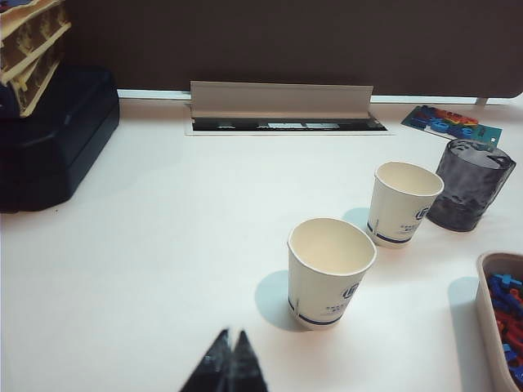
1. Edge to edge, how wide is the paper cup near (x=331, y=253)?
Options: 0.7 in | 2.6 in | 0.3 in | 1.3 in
2.6 in
